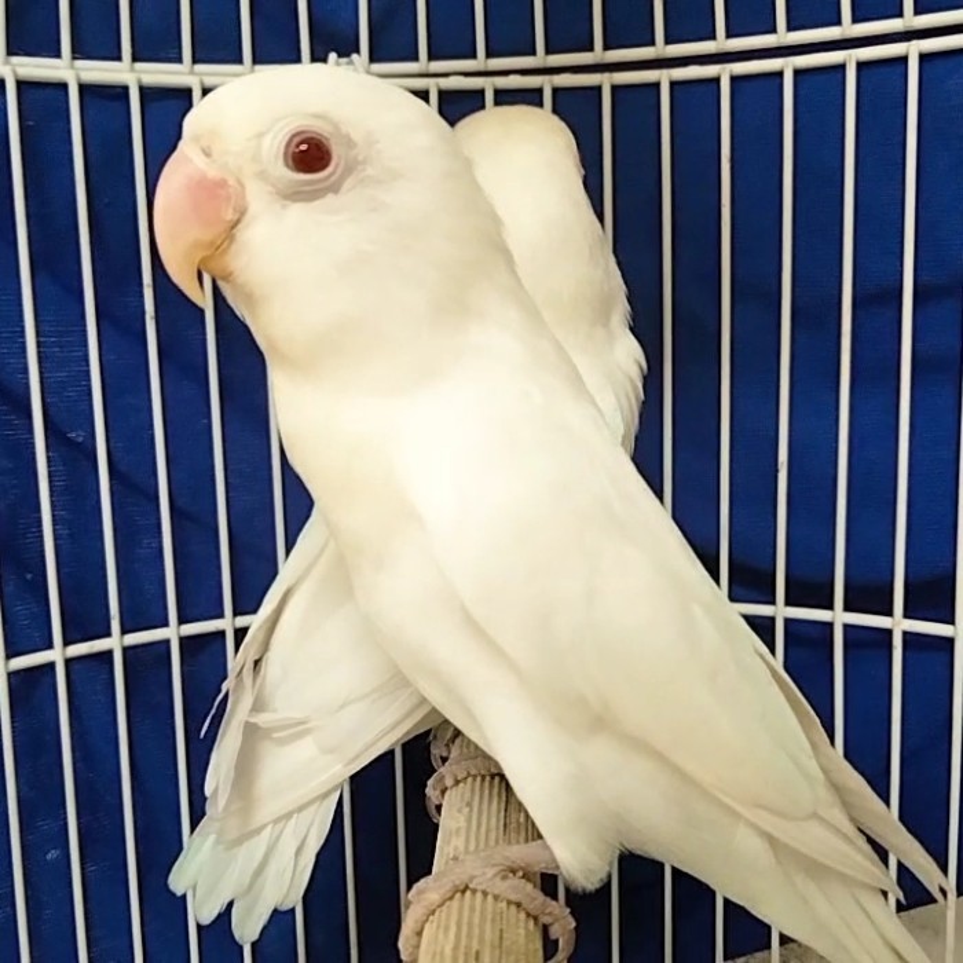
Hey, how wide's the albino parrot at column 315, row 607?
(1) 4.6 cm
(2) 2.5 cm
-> (1)
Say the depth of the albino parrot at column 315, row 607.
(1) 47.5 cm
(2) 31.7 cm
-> (2)
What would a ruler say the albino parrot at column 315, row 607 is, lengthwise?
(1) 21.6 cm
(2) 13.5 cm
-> (2)
